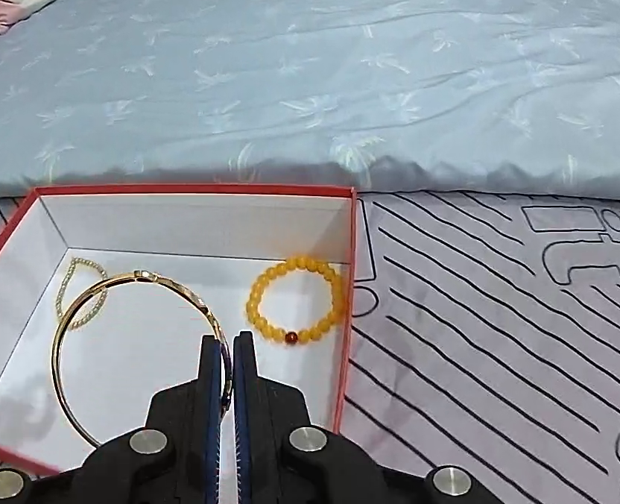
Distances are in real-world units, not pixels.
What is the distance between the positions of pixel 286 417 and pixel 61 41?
26.40 inches

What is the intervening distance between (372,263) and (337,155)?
8.4cm

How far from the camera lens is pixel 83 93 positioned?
1.411ft

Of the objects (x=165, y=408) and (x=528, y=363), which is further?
(x=528, y=363)

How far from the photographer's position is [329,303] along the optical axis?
0.947ft

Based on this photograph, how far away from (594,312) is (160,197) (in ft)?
0.98

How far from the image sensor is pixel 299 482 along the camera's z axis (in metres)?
0.07

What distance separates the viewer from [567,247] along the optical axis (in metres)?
0.31

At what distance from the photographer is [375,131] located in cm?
34.1

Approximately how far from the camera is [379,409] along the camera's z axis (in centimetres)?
24.0

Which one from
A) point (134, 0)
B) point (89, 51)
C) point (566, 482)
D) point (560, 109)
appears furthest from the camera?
point (134, 0)

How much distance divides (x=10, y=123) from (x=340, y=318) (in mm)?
402

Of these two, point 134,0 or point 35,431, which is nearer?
point 35,431

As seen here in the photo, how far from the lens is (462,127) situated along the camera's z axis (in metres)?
0.35

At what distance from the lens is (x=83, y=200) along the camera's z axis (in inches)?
11.43

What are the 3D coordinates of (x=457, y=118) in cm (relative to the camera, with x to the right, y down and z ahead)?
(12.6, -10.8, 35.9)

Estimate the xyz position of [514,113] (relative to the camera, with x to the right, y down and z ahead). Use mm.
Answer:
(184, -117, 366)
